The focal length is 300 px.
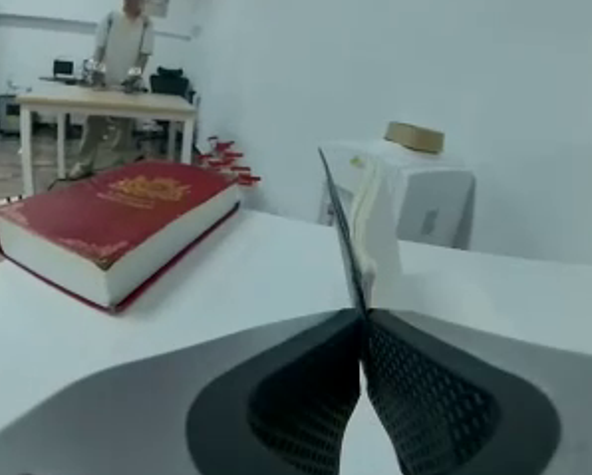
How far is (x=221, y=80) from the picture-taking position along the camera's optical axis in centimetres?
266.4

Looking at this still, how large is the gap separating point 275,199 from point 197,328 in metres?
1.566

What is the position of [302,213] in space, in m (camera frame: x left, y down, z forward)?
(-0.033, -0.117, 1.527)

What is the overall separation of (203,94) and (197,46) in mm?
1001

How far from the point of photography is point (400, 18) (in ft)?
2.648

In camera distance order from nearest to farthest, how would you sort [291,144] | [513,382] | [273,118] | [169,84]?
1. [513,382]
2. [291,144]
3. [273,118]
4. [169,84]

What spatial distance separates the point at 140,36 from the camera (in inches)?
83.38

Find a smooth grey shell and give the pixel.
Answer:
[130, 444]

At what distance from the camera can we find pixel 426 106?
2.615 feet

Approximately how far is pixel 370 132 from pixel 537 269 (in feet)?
2.591

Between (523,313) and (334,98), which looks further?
(334,98)

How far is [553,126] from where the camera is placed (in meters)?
0.492

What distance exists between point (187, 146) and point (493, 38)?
1.760 meters

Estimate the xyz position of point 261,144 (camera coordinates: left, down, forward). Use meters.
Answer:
(0.240, -0.593, 1.909)

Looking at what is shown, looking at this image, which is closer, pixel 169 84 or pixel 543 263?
pixel 543 263

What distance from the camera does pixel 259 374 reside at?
0.077m

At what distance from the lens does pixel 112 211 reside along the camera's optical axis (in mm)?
312

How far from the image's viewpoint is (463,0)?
0.593 metres
